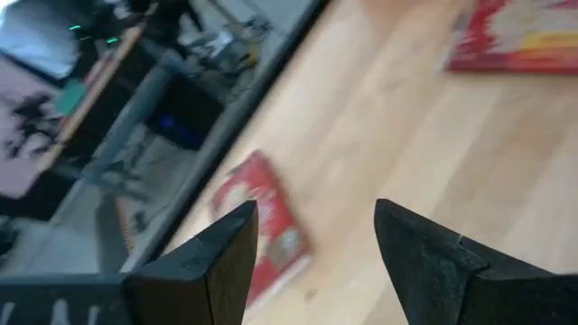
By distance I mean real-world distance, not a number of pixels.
Kindly provide the distance between the spot at (172, 100) and the spot at (162, 52). ~1.5 ft
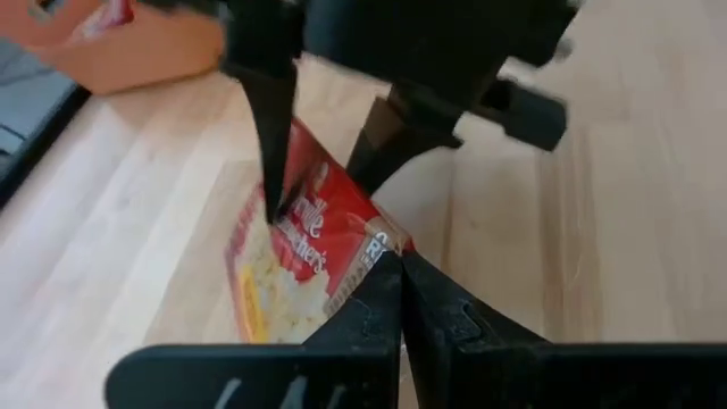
Kindly provide the distance between the spot at (649, 80) and the spot at (88, 197). ~1.5 ft
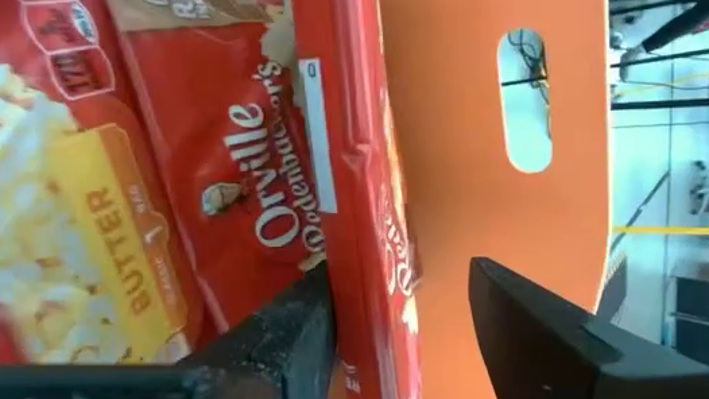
Kindly provide the distance between the spot at (155, 148) and the spot at (107, 42). ~0.1 ft
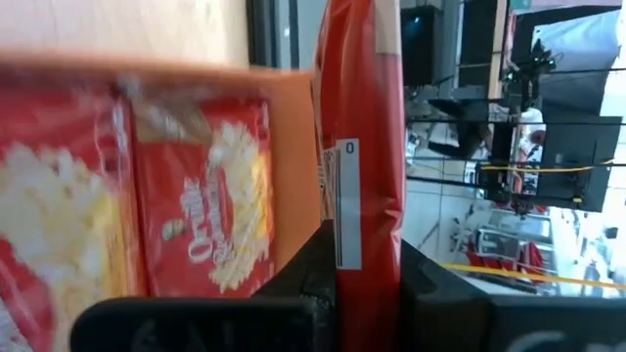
Kindly provide the distance between the spot at (284, 126) and the spot at (516, 31). ~9.4 ft
